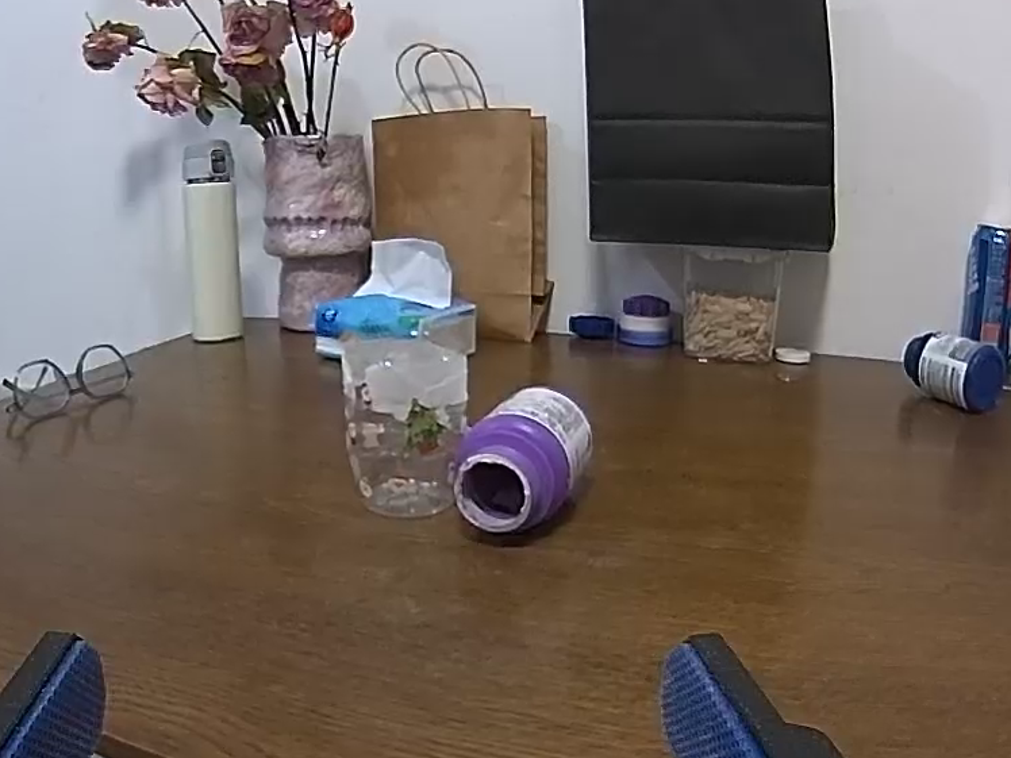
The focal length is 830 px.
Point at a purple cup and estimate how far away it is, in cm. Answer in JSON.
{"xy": [522, 462], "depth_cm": 41.6}
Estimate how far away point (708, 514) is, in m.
0.460
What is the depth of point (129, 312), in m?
1.275
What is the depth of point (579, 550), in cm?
42.4
